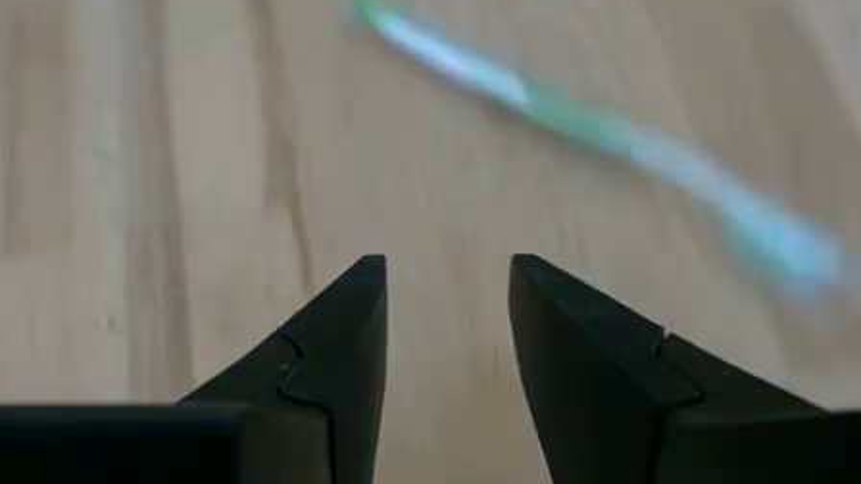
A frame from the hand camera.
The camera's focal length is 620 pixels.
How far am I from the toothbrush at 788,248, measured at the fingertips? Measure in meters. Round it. 0.14
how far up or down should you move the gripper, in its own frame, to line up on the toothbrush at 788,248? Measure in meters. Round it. down by 0.03
